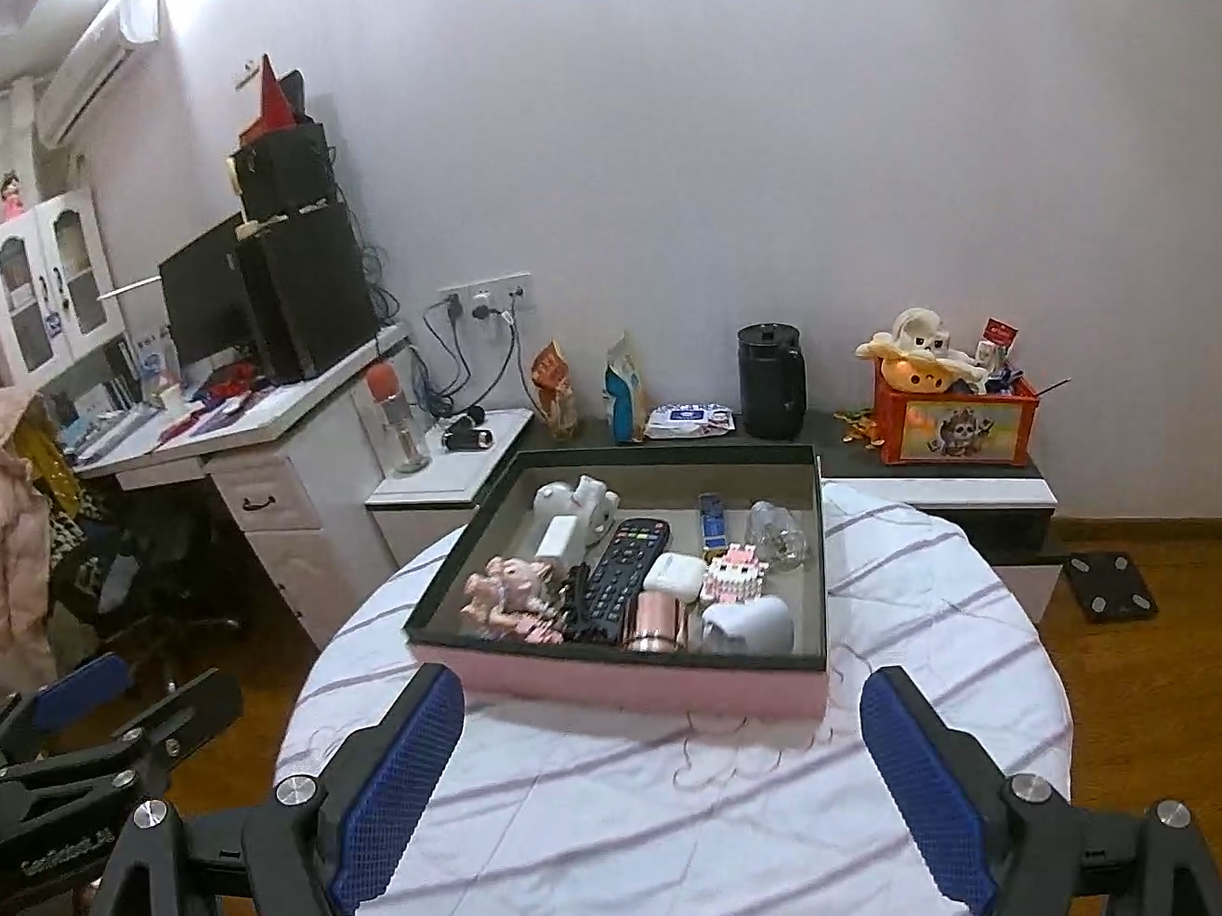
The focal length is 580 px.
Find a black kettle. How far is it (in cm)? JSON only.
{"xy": [769, 383], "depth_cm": 113.1}
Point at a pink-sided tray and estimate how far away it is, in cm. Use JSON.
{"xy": [633, 682], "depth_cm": 34.0}
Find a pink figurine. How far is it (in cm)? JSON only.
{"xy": [507, 596], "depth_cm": 40.4}
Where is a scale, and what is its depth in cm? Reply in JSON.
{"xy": [1111, 587], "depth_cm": 118.1}
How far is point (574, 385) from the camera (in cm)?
137.2
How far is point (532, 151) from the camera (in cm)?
104.1
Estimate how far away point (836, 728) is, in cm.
32.3
